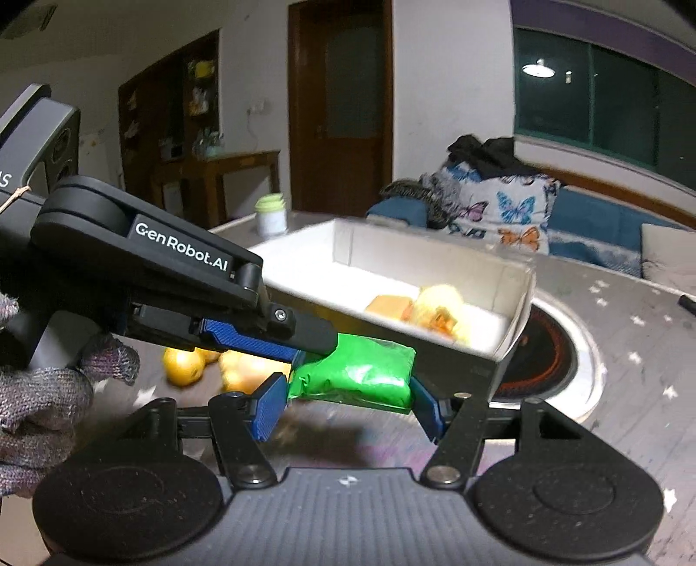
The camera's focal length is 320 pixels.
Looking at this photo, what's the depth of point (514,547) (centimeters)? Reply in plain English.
3.4 cm, roughly.

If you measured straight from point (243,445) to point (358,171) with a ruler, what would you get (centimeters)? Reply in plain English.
Best guess: 250.8 cm.

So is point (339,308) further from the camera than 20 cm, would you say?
yes

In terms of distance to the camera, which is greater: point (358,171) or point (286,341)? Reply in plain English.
Point (358,171), it's more distant.

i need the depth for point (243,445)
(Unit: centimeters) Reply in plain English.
Estimated at 6.7 cm.

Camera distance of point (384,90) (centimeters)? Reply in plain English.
About 183.7 cm.

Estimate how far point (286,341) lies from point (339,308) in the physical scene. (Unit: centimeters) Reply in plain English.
About 10.3 cm apart.

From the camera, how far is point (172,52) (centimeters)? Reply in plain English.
229.4 cm.

